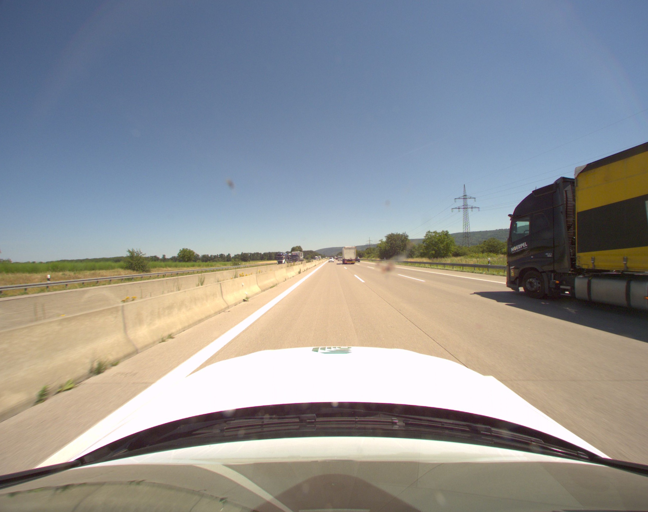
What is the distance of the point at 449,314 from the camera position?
625 cm

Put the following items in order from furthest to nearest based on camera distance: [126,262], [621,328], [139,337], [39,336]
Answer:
[126,262] → [621,328] → [139,337] → [39,336]

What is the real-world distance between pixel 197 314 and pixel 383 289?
781 cm

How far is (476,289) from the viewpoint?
10701 mm

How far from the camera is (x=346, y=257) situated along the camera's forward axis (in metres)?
51.7

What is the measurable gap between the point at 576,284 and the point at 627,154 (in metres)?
3.40

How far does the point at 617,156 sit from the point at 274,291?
11754 mm

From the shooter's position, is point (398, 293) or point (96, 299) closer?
point (96, 299)

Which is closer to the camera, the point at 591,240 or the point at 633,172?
the point at 633,172

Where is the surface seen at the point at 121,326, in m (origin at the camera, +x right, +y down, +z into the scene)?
(-3.35, 1.14, 3.93)

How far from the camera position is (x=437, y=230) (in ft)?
206

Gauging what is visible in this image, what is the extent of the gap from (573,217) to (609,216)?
0.94m

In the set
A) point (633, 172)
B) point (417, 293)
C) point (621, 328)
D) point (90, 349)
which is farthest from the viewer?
point (417, 293)

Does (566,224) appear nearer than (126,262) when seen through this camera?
Yes

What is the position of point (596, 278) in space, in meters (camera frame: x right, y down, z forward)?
(7.22, 0.64, 6.54)

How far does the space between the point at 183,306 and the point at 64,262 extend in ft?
126

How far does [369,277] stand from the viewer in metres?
18.0

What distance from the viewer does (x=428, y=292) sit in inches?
395

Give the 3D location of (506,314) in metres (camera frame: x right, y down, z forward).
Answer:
(4.53, 1.51, 6.16)

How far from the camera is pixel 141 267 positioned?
38.3 metres

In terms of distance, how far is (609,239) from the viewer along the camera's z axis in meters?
6.16

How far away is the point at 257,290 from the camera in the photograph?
10.6 m

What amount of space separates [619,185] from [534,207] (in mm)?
2623
